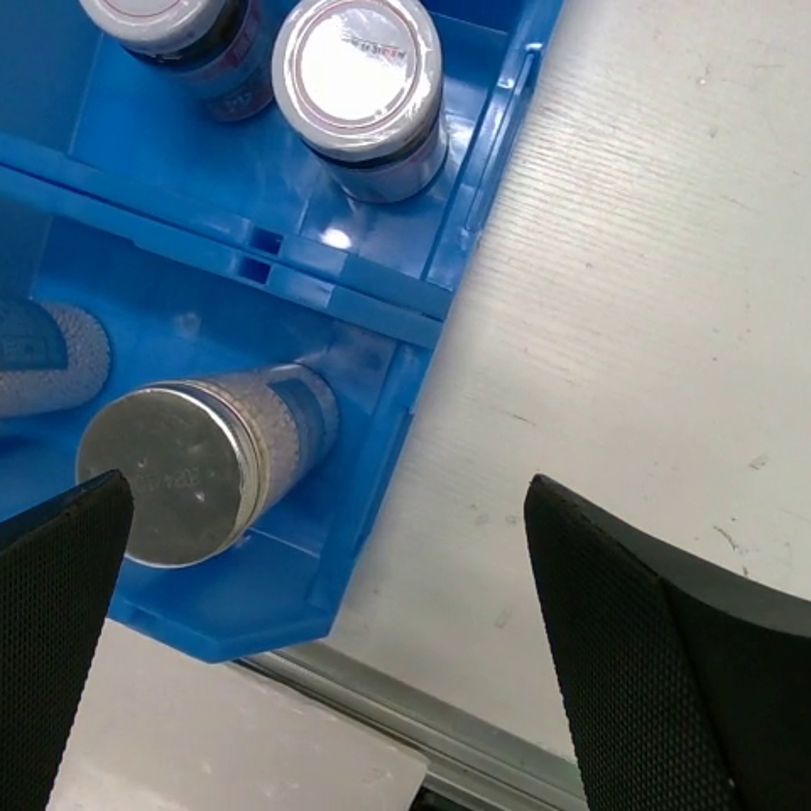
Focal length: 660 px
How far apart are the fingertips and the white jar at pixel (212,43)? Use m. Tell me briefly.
0.204 metres, roughly.

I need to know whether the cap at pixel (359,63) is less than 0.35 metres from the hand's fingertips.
Yes.

